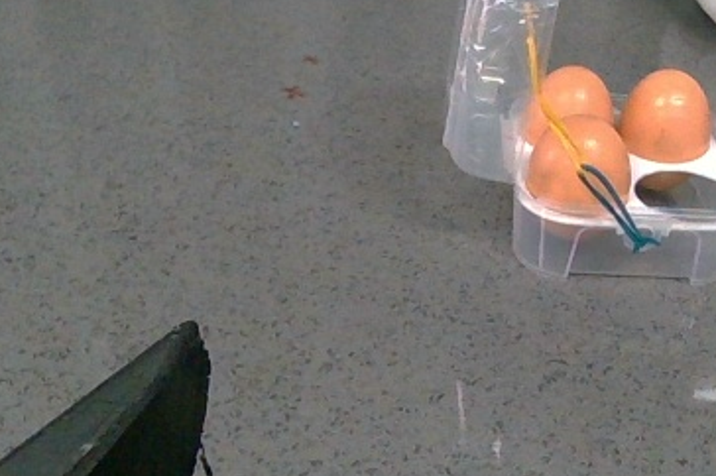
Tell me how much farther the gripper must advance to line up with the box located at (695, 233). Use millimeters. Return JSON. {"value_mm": 185}
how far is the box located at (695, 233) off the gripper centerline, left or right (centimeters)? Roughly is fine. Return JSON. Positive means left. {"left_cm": -9}
